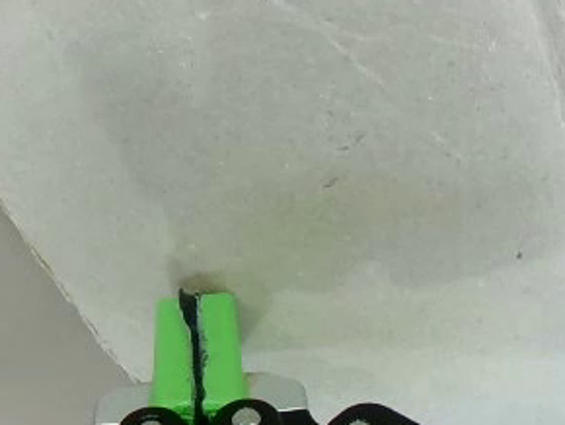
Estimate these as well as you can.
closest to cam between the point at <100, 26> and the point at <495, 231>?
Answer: the point at <100, 26>
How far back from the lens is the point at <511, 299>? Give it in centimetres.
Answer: 13.8cm
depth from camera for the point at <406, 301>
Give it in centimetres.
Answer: 13.8cm
